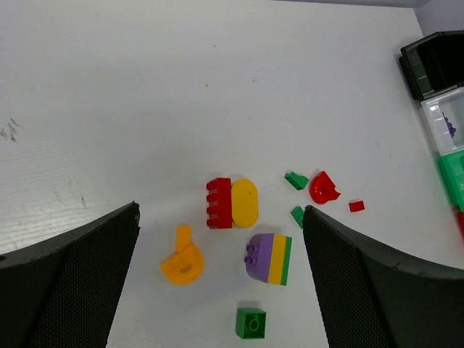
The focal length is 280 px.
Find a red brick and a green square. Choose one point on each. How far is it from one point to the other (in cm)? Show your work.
Red brick: at (219, 203), depth: about 35.5 cm
Green square: at (251, 322), depth: about 35.9 cm
Offset across the image: about 15.8 cm
Depth offset = 35.9 - 35.5 = 0.4 cm
Total distance = sqrt(offset across the image^2 + depth offset^2) = sqrt(15.8^2 + 0.4^2) = 15.8 cm
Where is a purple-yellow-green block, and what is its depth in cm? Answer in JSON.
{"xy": [269, 257], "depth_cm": 36.7}
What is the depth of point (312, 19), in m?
0.530
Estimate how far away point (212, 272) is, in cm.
36.5
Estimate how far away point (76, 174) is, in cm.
32.1
